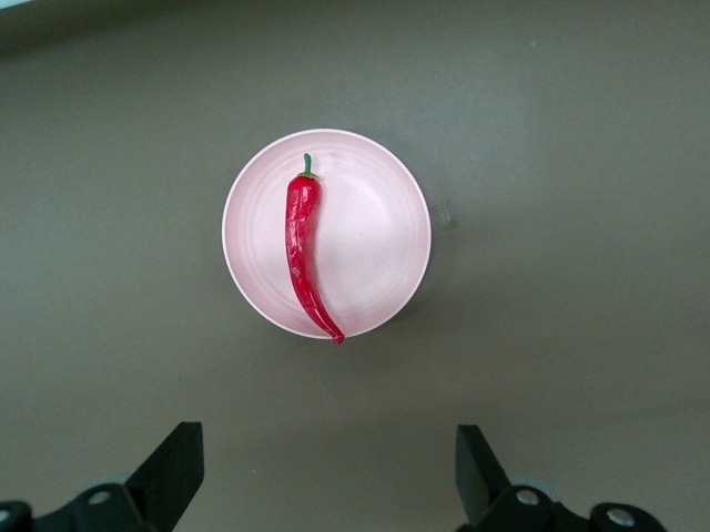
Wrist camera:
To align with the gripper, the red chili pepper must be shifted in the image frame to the right.
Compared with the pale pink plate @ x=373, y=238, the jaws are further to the left in the image.
